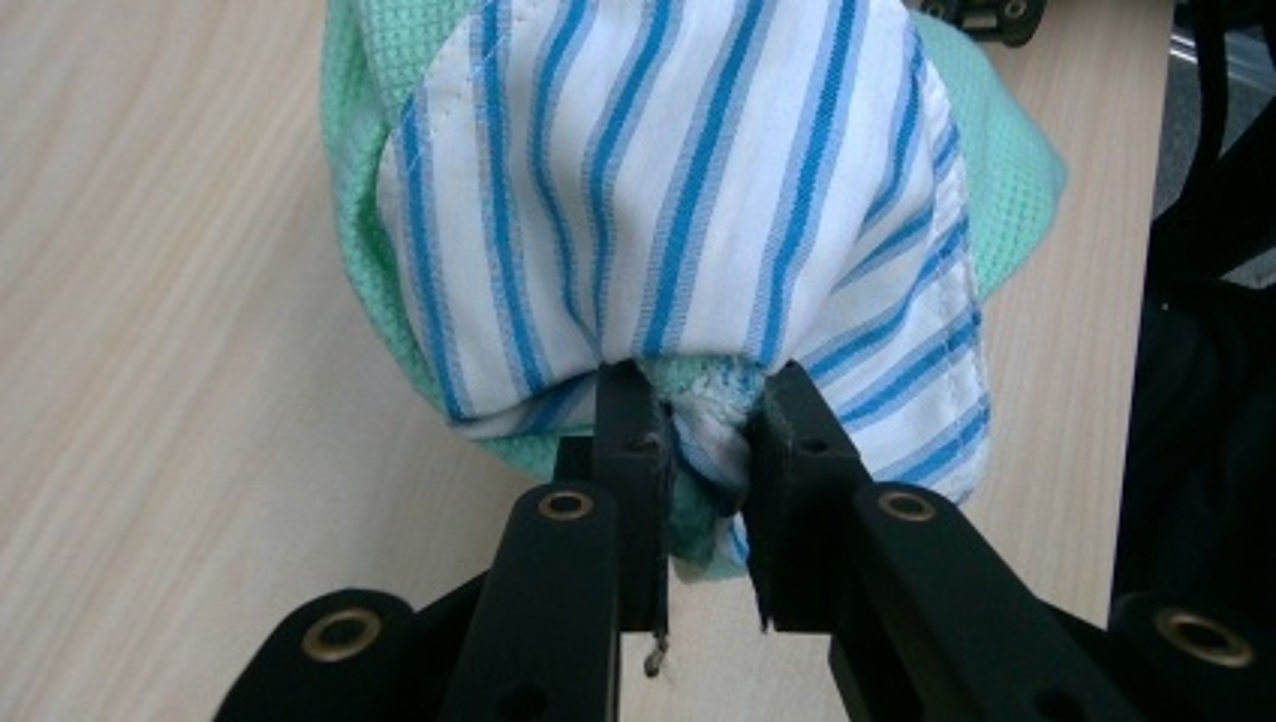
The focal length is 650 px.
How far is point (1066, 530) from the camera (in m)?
0.212
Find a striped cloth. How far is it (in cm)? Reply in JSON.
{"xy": [672, 185], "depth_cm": 8.2}
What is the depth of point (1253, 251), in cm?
41.8
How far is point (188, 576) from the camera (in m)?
0.179
